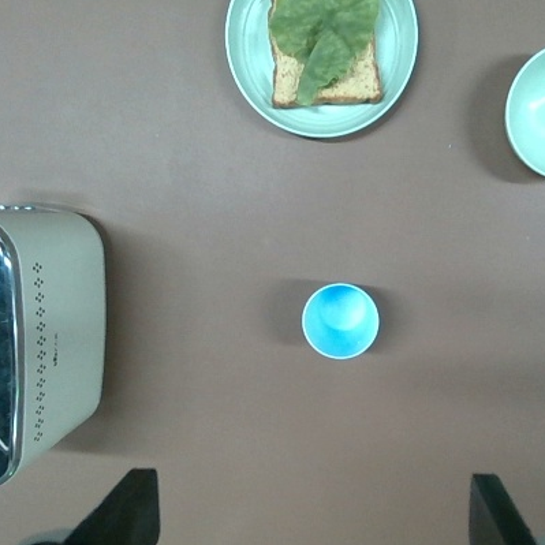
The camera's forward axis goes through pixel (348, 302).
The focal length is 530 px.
Where is the blue cup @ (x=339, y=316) located with respect to the camera? Answer as x, y, z in mm, with axes x forward, y left, z up.
Answer: (604, 10, -16)
